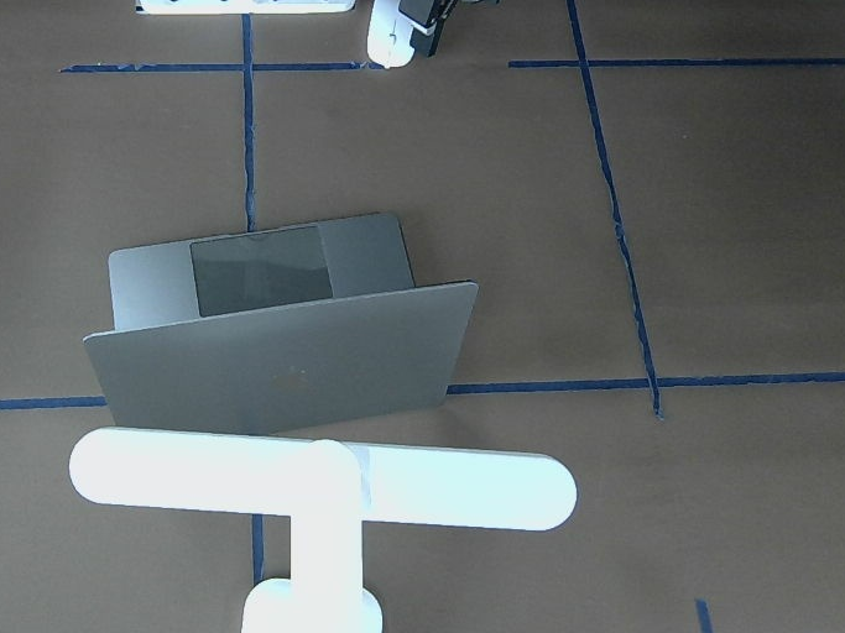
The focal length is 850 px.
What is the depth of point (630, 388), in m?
0.85
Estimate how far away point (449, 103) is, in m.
0.99
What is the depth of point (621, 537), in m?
0.79
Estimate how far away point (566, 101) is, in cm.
100.5
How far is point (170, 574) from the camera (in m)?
0.77
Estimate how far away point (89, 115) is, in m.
0.96
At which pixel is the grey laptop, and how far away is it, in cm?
(309, 327), 66.5 cm
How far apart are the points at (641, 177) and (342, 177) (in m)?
0.34
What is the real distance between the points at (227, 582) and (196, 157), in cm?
45.1
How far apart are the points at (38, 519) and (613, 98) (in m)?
0.78
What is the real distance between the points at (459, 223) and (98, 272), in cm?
38.7
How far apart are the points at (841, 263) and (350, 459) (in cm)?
73.5
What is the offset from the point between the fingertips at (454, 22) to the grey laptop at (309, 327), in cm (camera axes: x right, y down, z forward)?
-11.9, 24.8, -3.5
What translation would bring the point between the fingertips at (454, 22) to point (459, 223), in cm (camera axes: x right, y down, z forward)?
4.3, 14.6, 22.5
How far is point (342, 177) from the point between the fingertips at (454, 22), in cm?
27.4
